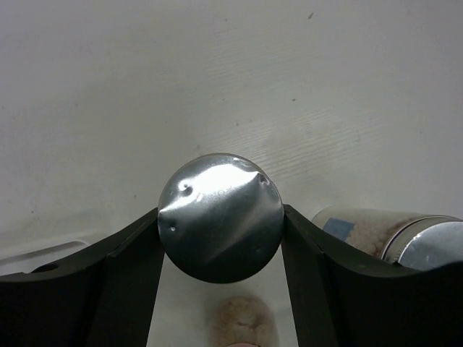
- Would a 39 millimetres slot accommodate the grey-lidded bottle at x=221, y=217 widthwise? Yes or no?
= No.
- What's the spatial distance between the grey-lidded bottle at x=221, y=217 and the blue-labelled bottle at x=362, y=228 (millimeters)? Number only.
= 96
